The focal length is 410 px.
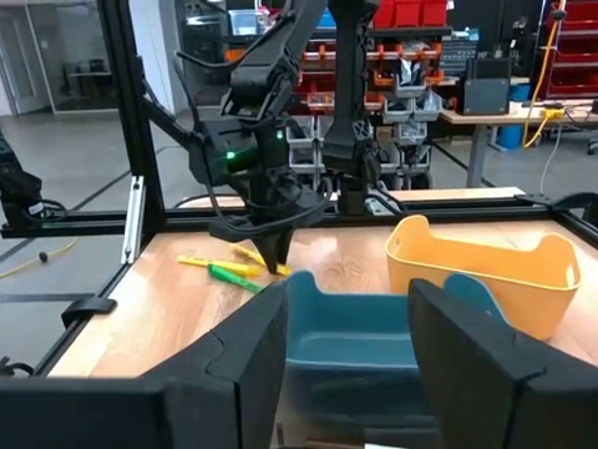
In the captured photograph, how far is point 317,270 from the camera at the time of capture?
1.932 feet

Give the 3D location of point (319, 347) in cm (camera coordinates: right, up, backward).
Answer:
(2.2, -13.1, -42.9)

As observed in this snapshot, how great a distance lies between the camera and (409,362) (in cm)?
40.4

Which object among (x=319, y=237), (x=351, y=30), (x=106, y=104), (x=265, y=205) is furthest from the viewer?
(x=106, y=104)

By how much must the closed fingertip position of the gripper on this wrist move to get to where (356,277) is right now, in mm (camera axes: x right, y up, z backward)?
(69, -56, -457)

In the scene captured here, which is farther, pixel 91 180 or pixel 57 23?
pixel 57 23

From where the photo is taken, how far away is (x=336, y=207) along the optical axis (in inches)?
29.17

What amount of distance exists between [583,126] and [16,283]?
3.15 metres

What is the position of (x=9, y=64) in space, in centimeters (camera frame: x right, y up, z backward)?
(-367.0, 202.5, -510.3)

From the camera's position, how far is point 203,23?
4706 millimetres

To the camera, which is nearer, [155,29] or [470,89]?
[470,89]

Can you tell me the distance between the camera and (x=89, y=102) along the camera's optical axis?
5.33m

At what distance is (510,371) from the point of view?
0.06 m

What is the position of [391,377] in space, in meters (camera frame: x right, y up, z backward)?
(0.069, -0.113, -0.296)

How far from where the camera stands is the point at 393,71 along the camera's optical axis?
83.93 inches

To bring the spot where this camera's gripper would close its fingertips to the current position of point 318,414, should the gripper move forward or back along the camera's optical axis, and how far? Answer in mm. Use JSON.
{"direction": "forward", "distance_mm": 209}

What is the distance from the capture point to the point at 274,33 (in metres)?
0.51

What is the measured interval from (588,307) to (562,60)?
171.86 inches

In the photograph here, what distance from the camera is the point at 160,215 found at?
2.362 ft

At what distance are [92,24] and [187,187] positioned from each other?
3.23 metres

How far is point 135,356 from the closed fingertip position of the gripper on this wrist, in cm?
39.9

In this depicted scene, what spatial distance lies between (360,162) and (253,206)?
23.3 centimetres

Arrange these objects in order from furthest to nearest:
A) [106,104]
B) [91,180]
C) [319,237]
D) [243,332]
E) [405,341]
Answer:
[106,104] > [91,180] > [319,237] > [405,341] > [243,332]

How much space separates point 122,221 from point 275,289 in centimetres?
71.0

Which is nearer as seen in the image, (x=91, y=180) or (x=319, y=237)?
(x=319, y=237)

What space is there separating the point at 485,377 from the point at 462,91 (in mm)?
2387

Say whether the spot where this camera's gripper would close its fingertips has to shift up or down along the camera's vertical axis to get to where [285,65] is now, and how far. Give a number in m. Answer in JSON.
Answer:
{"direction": "up", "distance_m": 0.210}
